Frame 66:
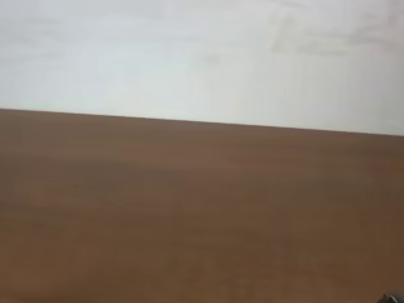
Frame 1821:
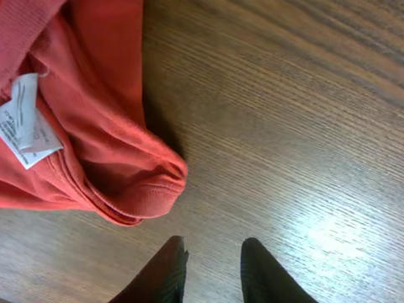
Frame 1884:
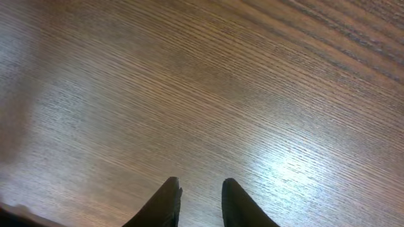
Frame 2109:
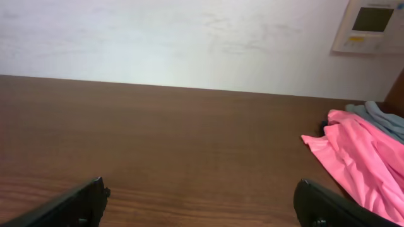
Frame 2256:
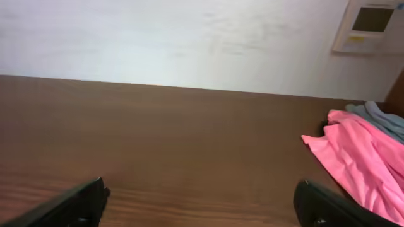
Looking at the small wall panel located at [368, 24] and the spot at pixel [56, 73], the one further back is the spot at pixel [56, 73].
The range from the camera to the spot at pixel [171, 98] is 0.560 m.
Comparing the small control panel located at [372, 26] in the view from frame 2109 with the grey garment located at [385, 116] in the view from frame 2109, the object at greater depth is the small control panel.
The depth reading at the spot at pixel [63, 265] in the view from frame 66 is 0.350 m.
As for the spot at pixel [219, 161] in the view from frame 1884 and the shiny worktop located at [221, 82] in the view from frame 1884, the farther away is the spot at pixel [219, 161] in the view from frame 1884.
